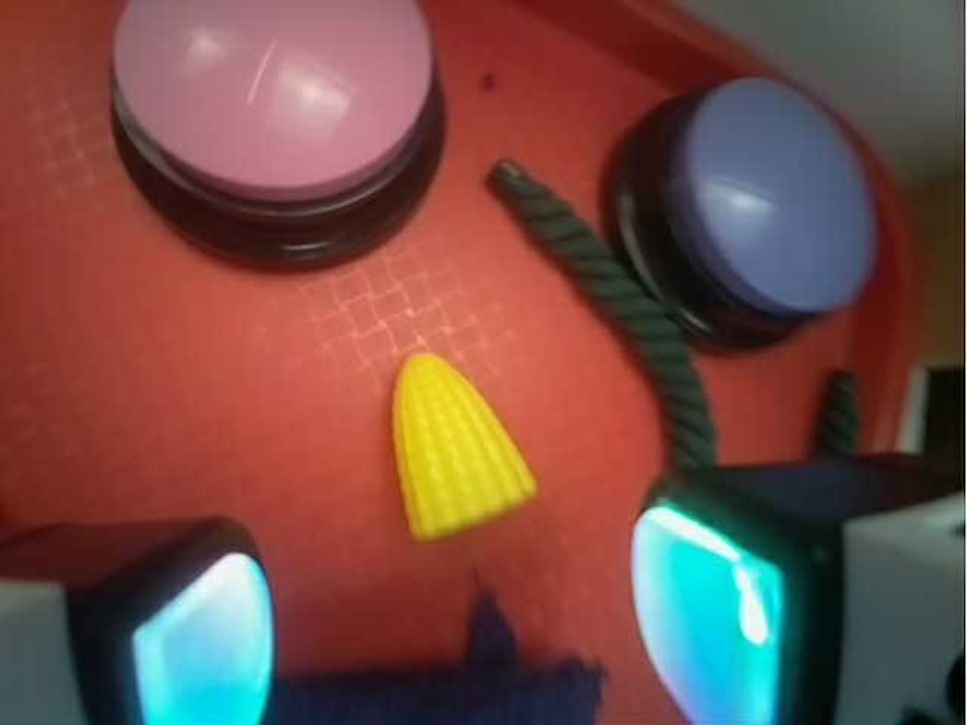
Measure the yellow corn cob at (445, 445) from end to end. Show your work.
True span ~ 4.2 cm
Edge pixels: (408, 361), (479, 521)
Span in the image = sqrt((479 - 408)**2 + (521 - 361)**2) = 175 px
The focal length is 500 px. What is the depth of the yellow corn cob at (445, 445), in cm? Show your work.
Distance = focal length * true span / span in the image = 500 * 4.2 / 175 = 12.0 cm
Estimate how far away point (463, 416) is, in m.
0.115
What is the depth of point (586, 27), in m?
0.158
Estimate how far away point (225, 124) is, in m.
0.100
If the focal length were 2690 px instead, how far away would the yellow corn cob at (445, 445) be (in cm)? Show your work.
Distance = focal length * true span / span in the image = 2690 * 4.2 / 175 = 64.6 cm
